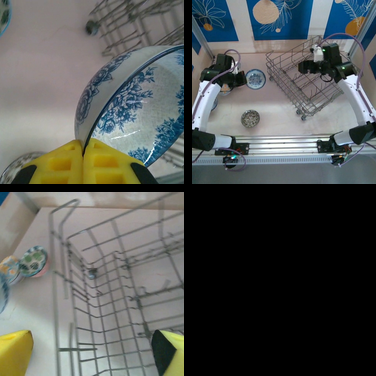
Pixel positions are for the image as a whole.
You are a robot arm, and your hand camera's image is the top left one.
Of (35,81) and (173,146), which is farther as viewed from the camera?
(173,146)

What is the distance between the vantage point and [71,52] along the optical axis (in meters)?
0.353

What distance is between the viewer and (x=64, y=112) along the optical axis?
349 mm

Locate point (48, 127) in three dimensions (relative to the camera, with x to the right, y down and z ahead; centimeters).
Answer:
(-9.7, 8.0, 33.2)

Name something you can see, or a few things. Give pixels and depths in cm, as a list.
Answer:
- blue-and-white bowl (142, 111): 15.6 cm

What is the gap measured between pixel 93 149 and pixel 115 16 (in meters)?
0.398

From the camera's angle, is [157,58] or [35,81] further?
[35,81]

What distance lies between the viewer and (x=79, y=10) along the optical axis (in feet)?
1.175

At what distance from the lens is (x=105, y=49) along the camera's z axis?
39.4cm

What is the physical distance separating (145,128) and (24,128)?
0.251 meters

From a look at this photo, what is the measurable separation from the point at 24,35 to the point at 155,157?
1.021 ft

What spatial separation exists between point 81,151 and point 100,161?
11mm

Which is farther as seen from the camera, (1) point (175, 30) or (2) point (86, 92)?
(1) point (175, 30)

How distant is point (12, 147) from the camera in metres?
0.298

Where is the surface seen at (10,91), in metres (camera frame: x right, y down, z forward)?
(-0.166, 0.000, 0.293)

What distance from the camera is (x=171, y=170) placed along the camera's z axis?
1.738 ft

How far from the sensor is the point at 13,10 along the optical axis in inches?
11.45

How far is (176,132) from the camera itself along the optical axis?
149 mm
